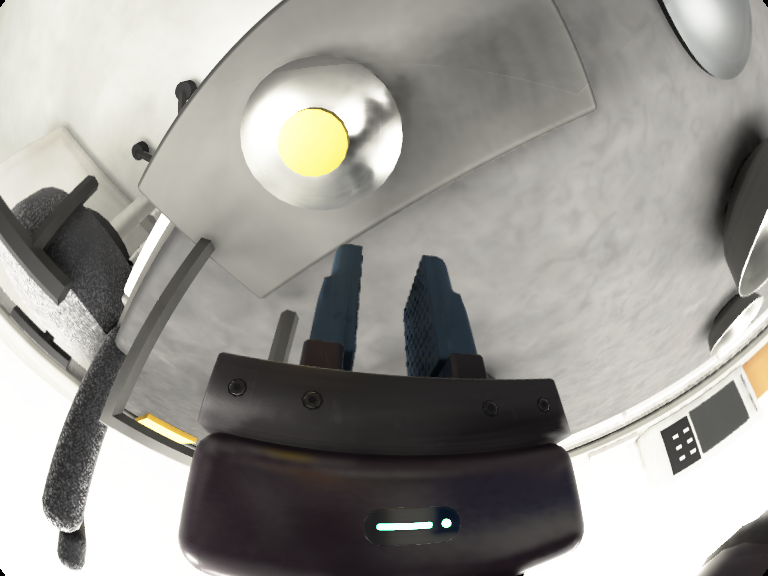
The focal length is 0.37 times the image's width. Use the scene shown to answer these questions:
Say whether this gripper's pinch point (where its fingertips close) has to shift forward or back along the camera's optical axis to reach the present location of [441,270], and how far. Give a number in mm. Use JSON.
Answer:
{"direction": "back", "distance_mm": 19}

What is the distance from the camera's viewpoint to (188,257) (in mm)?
159

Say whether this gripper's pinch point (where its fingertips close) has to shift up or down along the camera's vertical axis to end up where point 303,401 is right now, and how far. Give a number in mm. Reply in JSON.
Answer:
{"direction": "down", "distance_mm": 28}

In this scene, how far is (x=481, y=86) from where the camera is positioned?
0.373ft

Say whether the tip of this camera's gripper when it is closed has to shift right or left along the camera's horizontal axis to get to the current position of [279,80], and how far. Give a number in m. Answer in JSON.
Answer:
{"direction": "left", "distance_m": 0.040}

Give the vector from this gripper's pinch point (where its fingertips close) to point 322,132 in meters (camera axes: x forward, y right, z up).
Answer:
(-0.037, -0.023, 0.055)

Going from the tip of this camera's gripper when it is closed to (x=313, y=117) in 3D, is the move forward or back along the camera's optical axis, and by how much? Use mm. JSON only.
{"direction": "back", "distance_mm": 41}

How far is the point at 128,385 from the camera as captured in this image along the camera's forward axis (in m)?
0.094

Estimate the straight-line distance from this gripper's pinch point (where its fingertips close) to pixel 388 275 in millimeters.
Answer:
102

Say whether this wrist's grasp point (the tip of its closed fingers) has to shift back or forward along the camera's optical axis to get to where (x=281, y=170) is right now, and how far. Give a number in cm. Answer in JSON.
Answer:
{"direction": "back", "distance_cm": 2.2}

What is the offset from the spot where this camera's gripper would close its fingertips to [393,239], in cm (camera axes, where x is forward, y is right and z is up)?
(7.8, 0.6, 3.3)

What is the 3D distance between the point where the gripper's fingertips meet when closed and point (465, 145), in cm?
8.6

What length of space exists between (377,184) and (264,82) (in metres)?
0.066

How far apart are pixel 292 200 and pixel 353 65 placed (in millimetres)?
65

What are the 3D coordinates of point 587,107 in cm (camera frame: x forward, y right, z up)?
(11.2, 11.7, 10.3)

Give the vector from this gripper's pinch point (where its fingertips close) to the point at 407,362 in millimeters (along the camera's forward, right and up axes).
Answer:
(-12, 9, -34)

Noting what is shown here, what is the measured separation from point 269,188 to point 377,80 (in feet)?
0.219

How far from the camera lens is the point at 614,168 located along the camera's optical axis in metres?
0.157

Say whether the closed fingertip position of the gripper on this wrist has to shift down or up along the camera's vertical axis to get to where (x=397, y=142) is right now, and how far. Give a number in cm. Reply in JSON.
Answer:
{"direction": "up", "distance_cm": 5.6}

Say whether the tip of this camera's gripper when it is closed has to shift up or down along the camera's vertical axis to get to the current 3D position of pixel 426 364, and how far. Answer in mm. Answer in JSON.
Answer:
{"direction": "down", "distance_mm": 28}
